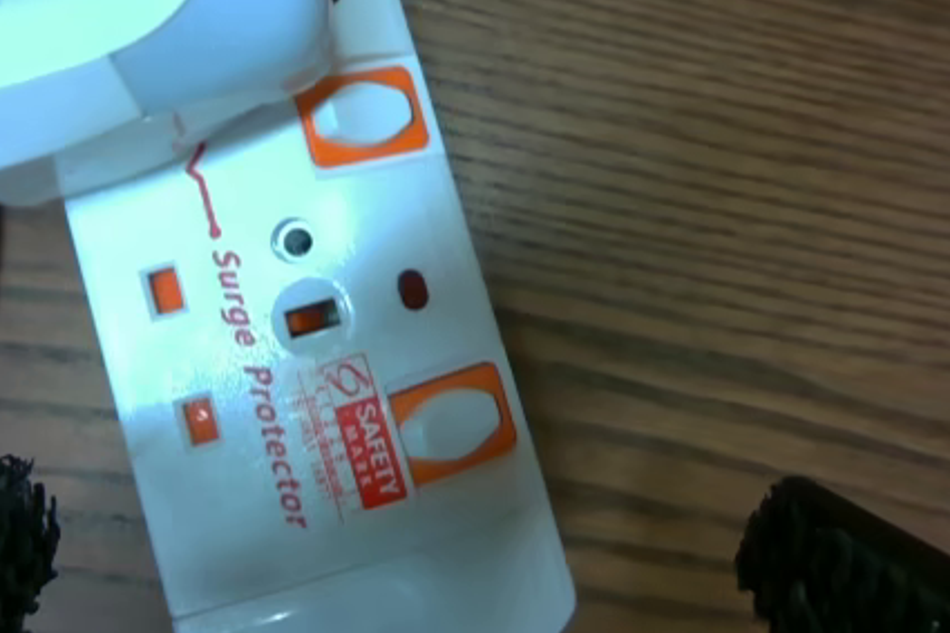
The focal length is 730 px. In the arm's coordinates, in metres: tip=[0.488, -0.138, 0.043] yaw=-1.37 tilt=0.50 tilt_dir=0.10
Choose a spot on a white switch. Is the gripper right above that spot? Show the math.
White switch: at (454, 419)
Where the gripper would land: (407, 470)
Gap right in the picture ≈ 0.008 m
Gap up in the picture ≈ 0.008 m
Picture right, in the arm's axes = (cos(yaw), sin(yaw)) = (cos(-1.37), sin(-1.37)) = (0.199, -0.980)
Picture up, in the arm's axes = (-sin(yaw), cos(yaw)) = (0.980, 0.199)
Move = gap right * picture right + gap up * picture up = 0.008 * (0.199, -0.980) + 0.008 * (0.980, 0.199) = (0.009, -0.006) m
Target = tip + move = (0.488, -0.138) + (0.009, -0.006) = (0.497, -0.144) m
Length of the move = sqrt(0.009^2 + (-0.006)^2) = 0.011 m
Lined up (within 0.02 m)? 0.011 < 0.02, so yes
